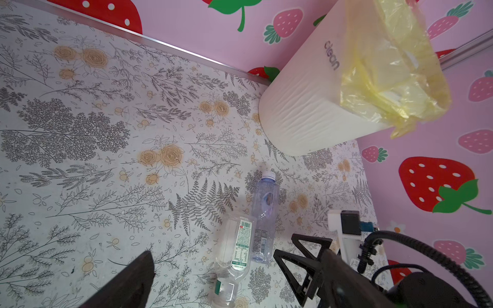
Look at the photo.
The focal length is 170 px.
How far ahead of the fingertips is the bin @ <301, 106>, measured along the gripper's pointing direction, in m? 0.304 metres
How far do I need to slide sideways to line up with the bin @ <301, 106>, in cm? right by 13.3 centimetres
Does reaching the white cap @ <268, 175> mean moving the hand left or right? right
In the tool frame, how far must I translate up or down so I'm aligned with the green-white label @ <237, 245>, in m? down by 0.174 metres
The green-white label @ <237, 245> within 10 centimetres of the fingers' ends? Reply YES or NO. NO
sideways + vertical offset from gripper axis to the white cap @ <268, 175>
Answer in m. right by 0.073 metres and down by 0.121 metres
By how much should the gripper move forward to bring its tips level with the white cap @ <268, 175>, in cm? 28.5 centimetres
